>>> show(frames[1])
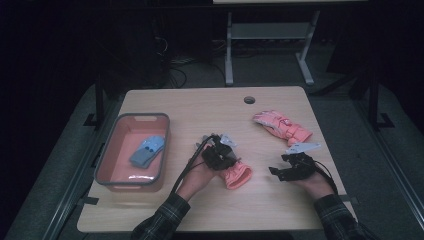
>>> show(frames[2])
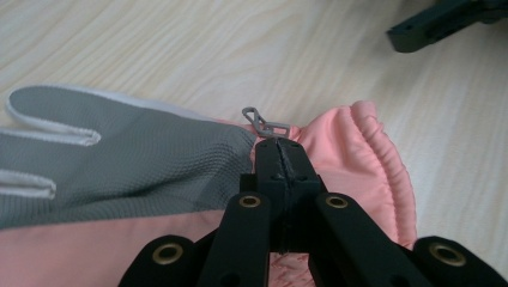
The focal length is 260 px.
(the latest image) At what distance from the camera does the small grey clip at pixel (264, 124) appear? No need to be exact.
15 cm.
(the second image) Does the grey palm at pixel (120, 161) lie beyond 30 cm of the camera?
Nope.
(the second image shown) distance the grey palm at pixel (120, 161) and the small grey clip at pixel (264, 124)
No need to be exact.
8 cm.
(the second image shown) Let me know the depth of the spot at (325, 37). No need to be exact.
19 cm.
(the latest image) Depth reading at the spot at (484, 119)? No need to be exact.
18 cm.
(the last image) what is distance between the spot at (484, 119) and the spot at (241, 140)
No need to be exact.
17 cm.
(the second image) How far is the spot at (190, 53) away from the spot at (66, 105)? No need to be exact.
8 cm.
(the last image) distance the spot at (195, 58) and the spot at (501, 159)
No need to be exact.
21 cm.
